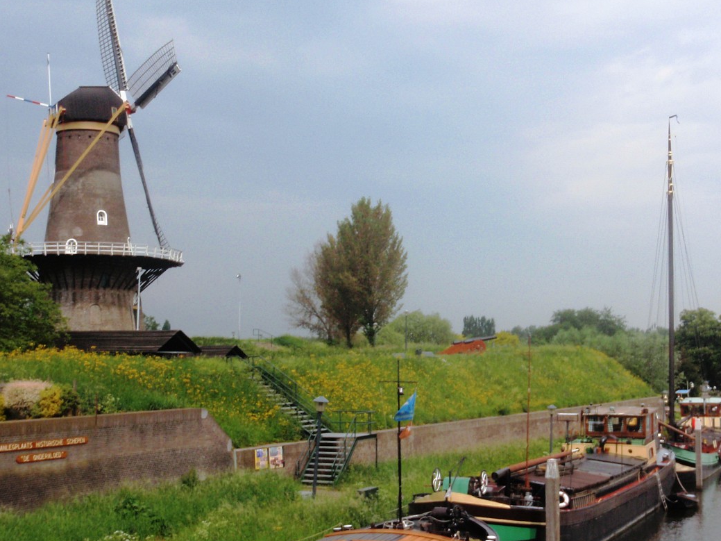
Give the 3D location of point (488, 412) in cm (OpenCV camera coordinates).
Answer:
(664, 732, 4043)

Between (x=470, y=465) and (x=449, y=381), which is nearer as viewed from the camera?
(x=470, y=465)

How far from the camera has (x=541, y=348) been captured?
60439mm

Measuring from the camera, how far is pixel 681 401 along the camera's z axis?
52.4 m

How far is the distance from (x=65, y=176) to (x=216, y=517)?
24.9 metres

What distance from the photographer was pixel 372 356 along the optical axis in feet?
148

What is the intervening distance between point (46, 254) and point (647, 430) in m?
28.6

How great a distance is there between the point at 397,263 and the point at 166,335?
93.4 feet

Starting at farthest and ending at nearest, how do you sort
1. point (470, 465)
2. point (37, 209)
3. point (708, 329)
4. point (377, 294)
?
point (708, 329), point (377, 294), point (37, 209), point (470, 465)

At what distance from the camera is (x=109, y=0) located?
4965cm

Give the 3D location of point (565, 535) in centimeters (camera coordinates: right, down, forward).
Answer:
(579, 745, 2194)

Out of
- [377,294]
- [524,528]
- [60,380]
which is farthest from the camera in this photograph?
[377,294]

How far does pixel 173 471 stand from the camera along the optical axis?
2363cm

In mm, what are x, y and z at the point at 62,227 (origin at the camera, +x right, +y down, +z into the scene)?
(-14804, -2130, 39695)

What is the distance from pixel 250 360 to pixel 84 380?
32.6 feet

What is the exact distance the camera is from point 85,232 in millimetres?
39689

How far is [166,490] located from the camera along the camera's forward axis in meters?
22.5

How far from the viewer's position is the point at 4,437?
19.4 m

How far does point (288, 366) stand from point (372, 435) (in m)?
7.22

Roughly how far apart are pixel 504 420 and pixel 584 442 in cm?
742

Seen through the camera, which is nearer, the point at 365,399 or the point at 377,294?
the point at 365,399

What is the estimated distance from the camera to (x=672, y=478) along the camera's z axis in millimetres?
33506

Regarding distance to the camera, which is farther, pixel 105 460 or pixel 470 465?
pixel 470 465
